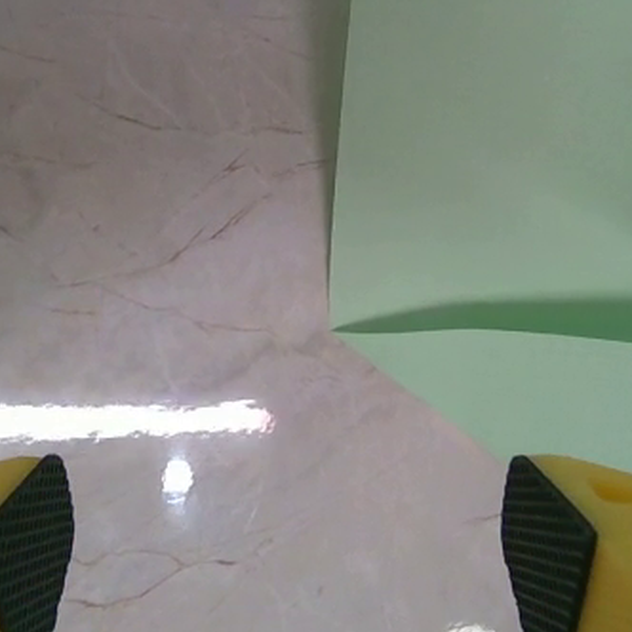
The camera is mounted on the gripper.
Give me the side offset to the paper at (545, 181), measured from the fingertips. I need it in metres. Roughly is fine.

right 0.06 m

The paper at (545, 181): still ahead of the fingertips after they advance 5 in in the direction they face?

no

